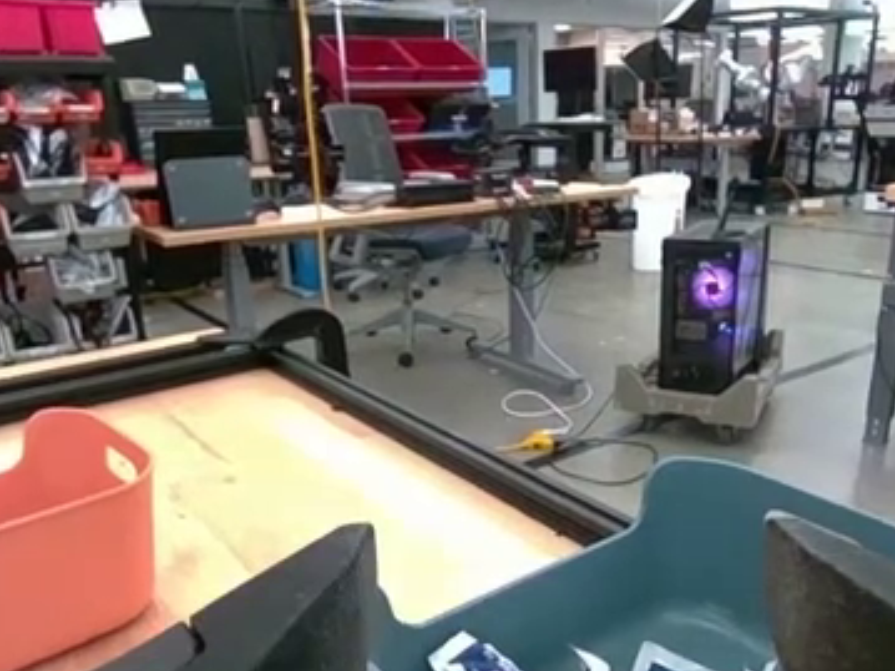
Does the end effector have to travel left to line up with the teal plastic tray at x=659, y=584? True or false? False.
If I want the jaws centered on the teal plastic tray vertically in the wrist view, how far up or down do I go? 15.5 centimetres down.
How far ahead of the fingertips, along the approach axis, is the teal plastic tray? About 23.6 centimetres.
